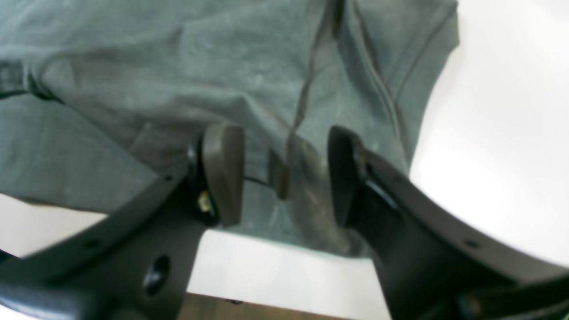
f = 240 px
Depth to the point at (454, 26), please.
Somewhere near 14.4 centimeters.
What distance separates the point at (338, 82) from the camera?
Estimated at 14.1 centimeters.
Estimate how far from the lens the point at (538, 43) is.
Estimated at 14.5 centimeters.
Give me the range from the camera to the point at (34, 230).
19.3 centimeters from the camera.
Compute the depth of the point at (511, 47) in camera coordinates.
Close to 14.7 centimeters.
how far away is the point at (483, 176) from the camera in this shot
Looks like 15.7 centimeters.
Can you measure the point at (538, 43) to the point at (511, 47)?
~1.6 centimeters
